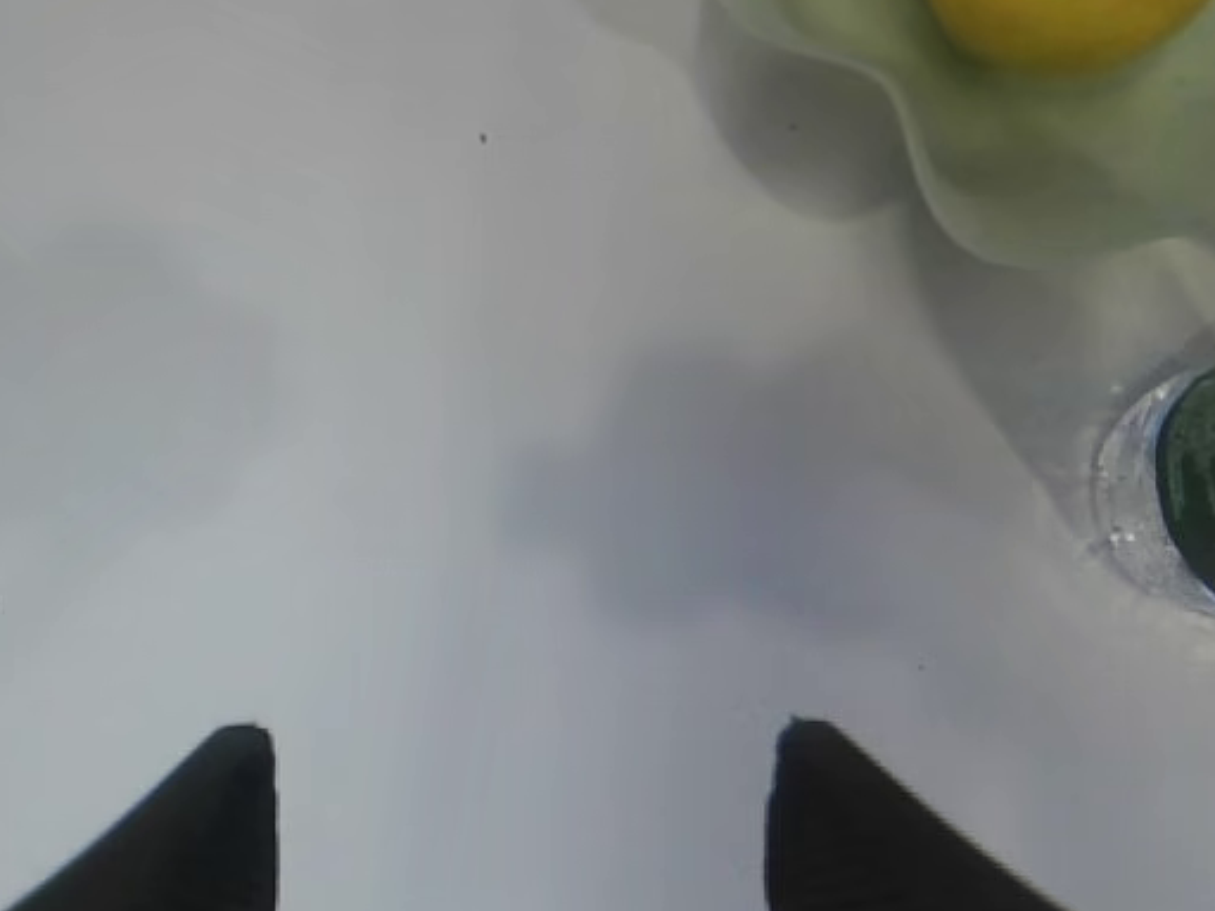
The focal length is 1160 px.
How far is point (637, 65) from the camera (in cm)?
27.5
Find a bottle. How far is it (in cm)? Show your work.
Position in the image: (1178, 466)
Endpoints: (1177, 378), (1177, 599)
Apparent size = 599 − 378 = 221 px
Physical size ≈ 4.7 cm
Depth = focal length × physical size ÷ apparent size = 1160 × 4.7 ÷ 221 = 24.7 cm
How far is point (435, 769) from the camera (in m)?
0.251
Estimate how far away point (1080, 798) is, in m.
0.263
